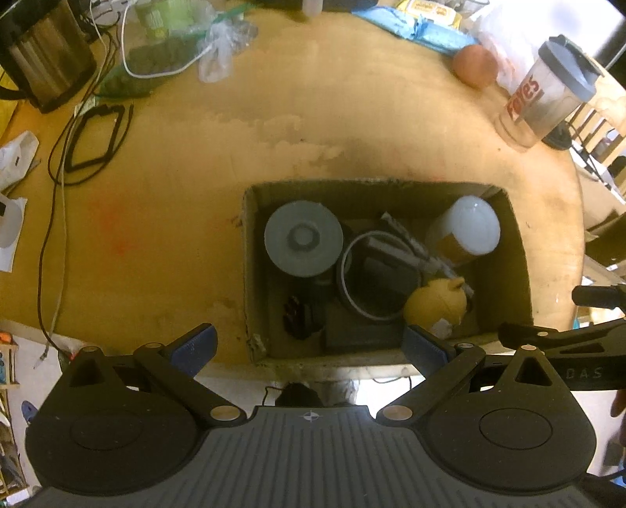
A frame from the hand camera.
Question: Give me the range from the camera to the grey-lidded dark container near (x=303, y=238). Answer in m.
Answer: Around 0.21 metres.

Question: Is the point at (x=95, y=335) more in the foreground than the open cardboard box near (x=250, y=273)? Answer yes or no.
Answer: No.

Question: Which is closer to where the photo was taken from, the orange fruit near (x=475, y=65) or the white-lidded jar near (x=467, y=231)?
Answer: The white-lidded jar.

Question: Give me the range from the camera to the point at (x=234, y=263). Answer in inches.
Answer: Around 11 inches.

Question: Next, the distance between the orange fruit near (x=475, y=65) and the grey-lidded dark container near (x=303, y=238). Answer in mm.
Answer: Around 401 millimetres.

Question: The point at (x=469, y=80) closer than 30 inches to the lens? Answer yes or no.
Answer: Yes.

